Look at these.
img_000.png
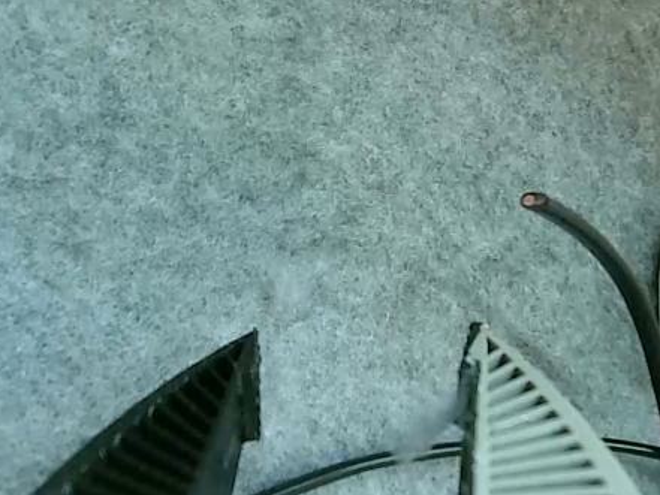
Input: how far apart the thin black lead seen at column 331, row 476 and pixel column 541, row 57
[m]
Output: 0.138 m
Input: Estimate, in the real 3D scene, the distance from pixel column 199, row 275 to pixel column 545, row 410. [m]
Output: 0.077 m
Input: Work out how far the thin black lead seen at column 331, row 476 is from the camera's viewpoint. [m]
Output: 0.148 m
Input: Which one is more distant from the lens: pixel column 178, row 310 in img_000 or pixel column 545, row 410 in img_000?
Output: Pixel column 178, row 310 in img_000
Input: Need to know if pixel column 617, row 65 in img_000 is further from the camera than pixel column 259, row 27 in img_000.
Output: Yes
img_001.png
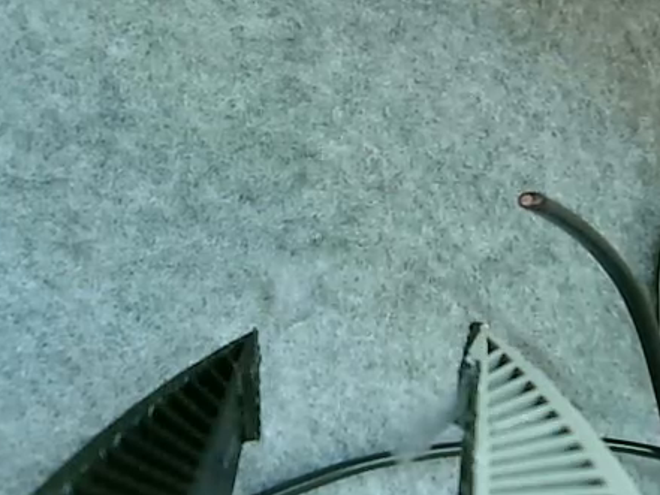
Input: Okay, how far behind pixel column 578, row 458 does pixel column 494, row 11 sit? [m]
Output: 0.102 m
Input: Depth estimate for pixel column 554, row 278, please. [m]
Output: 0.191 m
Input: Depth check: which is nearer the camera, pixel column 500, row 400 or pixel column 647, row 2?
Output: Pixel column 500, row 400
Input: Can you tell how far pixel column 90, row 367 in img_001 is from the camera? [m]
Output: 0.136 m
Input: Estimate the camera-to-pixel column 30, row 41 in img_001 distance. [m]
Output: 0.146 m
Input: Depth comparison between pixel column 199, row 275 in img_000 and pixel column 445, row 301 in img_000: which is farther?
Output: Pixel column 445, row 301 in img_000
